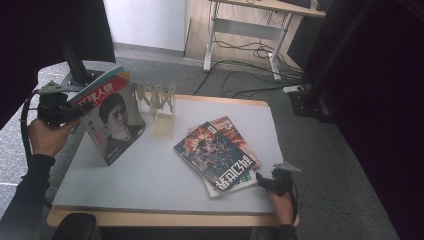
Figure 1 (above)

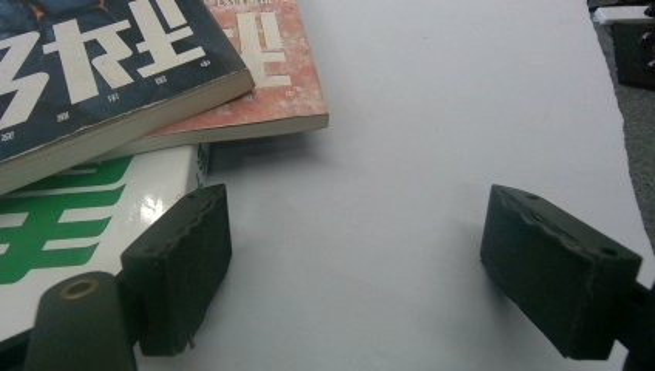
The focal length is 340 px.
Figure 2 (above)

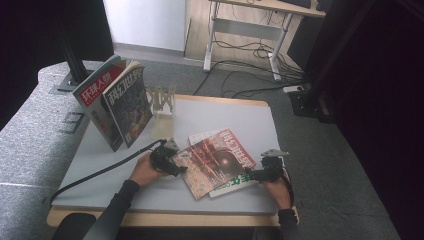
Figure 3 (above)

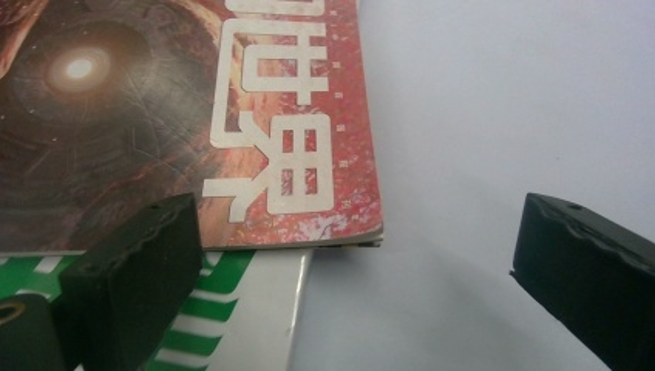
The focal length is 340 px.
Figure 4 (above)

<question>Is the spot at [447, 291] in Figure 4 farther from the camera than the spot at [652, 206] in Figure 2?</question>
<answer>no</answer>
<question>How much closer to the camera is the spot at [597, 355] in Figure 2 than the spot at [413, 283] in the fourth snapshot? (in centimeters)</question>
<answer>5.1 cm</answer>
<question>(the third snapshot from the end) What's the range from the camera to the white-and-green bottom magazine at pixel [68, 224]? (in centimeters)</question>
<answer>8.9 cm</answer>
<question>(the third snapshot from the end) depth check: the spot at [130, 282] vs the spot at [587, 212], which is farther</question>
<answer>the spot at [587, 212]</answer>
